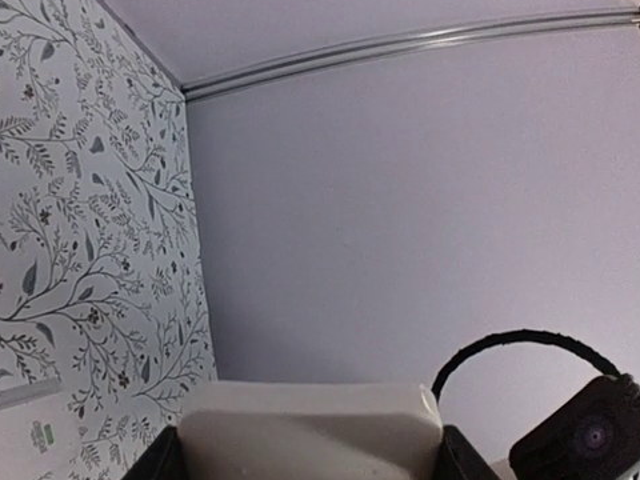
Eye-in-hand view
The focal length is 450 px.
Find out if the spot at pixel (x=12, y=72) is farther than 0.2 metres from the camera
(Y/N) Y
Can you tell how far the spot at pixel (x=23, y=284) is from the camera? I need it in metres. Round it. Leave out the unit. 0.30
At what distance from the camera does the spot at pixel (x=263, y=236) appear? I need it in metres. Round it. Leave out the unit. 0.75
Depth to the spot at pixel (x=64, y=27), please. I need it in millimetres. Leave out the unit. 390
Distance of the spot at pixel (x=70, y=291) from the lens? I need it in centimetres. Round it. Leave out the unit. 36
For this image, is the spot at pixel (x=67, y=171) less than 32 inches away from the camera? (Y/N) Y
